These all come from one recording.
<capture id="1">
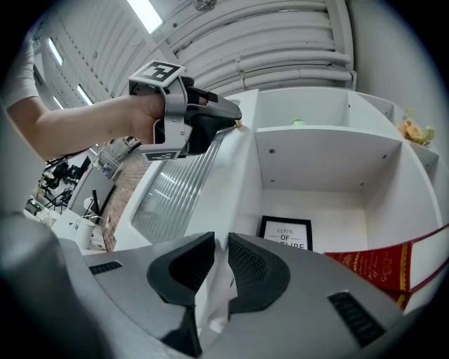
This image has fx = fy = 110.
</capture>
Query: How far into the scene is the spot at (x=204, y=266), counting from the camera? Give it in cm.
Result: The estimated depth of the spot at (x=204, y=266) from the camera is 8.6 cm.
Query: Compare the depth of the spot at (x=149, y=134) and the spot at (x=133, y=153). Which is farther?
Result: Of the spot at (x=149, y=134) and the spot at (x=133, y=153), the one with the larger depth is the spot at (x=133, y=153).
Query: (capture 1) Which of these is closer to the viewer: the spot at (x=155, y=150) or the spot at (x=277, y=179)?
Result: Of the spot at (x=155, y=150) and the spot at (x=277, y=179), the one in front from the camera's view is the spot at (x=155, y=150).
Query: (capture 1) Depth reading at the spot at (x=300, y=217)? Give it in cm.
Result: In camera coordinates, the spot at (x=300, y=217) has a depth of 27.6 cm.
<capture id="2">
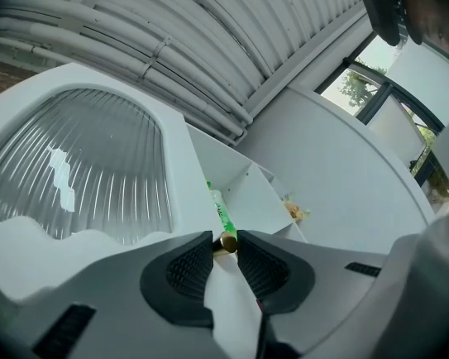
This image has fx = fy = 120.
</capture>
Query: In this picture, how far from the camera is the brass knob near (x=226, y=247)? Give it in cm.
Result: Seen from the camera, the brass knob near (x=226, y=247) lies at a depth of 10.2 cm.
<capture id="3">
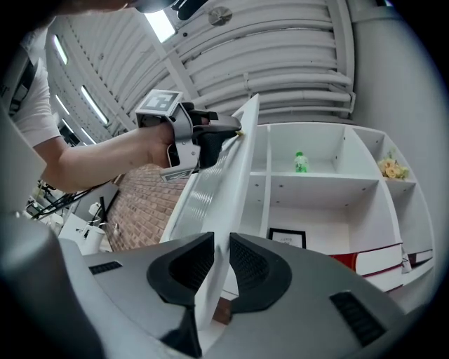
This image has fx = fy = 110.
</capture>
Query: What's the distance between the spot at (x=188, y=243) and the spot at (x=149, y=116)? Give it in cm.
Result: distance from the spot at (x=188, y=243) to the spot at (x=149, y=116) is roughly 19.1 cm
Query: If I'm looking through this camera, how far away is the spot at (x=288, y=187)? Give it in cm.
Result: Seen from the camera, the spot at (x=288, y=187) lies at a depth of 32.1 cm.
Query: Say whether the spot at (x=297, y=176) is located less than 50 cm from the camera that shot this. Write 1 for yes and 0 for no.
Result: 1
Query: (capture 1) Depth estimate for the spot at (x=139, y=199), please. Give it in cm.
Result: The spot at (x=139, y=199) has a depth from the camera of 22.1 cm.
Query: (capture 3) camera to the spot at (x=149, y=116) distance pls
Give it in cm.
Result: Relative to the camera, the spot at (x=149, y=116) sits at a depth of 13.7 cm.
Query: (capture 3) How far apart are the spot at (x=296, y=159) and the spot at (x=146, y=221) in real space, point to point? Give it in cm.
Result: In the real scene, the spot at (x=296, y=159) and the spot at (x=146, y=221) are separated by 119.3 cm, point to point.
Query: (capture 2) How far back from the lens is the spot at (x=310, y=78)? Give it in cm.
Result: The estimated depth of the spot at (x=310, y=78) from the camera is 100.8 cm.
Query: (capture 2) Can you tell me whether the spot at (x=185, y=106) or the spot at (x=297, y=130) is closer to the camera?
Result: Depth-wise, of the spot at (x=185, y=106) and the spot at (x=297, y=130), the nearer is the spot at (x=185, y=106).
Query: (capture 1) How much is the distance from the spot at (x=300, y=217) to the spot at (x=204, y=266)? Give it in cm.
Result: The spot at (x=300, y=217) and the spot at (x=204, y=266) sit about 31.9 cm from each other.
